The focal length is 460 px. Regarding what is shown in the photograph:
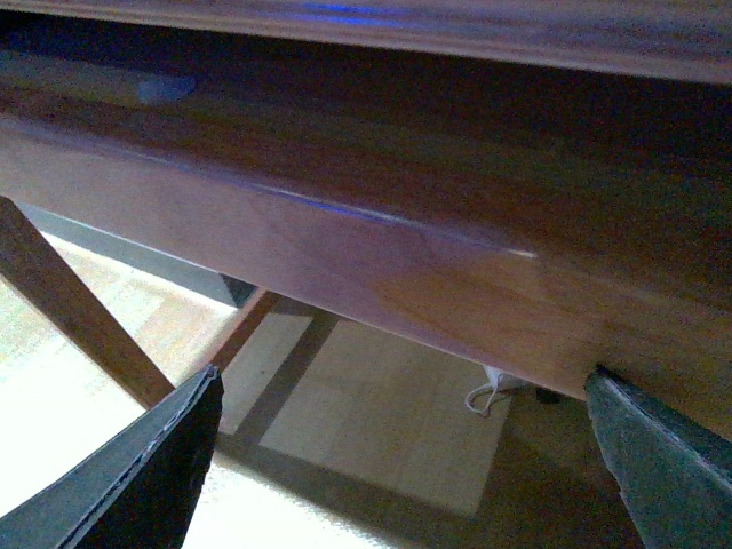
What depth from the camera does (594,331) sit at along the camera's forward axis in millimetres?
95

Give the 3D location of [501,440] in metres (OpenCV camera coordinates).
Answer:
(0.221, 0.263, 0.741)

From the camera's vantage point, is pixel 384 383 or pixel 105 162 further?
pixel 384 383

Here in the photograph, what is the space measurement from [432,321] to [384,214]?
0.106 ft

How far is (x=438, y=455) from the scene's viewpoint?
73.6cm

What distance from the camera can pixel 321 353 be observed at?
87.8 cm

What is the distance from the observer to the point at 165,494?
77 millimetres

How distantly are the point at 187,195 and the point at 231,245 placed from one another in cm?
1.9

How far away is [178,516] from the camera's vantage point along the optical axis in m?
0.082

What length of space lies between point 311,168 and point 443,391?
2.442ft

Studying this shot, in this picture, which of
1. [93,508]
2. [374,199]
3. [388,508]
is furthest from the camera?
[388,508]

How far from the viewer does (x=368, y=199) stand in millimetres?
102

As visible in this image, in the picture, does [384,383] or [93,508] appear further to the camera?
[384,383]

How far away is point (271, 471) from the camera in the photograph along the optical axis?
74.2 centimetres

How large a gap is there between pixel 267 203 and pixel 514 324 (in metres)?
0.066

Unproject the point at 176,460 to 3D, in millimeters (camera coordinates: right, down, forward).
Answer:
(-33, 32, 79)

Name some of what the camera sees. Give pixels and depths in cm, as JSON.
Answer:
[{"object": "wooden pull-out shelf", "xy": [343, 229], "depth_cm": 10.7}]

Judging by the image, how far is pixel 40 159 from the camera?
0.505ft
